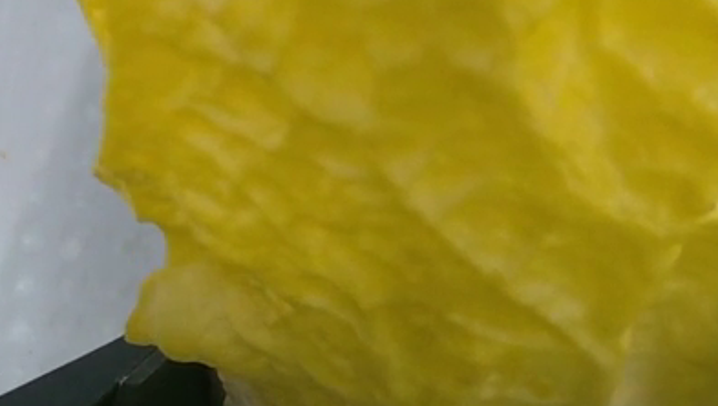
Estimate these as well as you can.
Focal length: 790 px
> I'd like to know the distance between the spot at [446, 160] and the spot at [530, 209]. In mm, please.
8 millimeters.
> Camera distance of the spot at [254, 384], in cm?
8.3 centimeters.
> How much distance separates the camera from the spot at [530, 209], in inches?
2.4 inches.
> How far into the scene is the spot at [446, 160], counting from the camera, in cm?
6.0 centimeters.
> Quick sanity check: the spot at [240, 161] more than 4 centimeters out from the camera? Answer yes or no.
Yes.
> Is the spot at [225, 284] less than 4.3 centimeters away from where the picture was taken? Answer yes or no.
No.
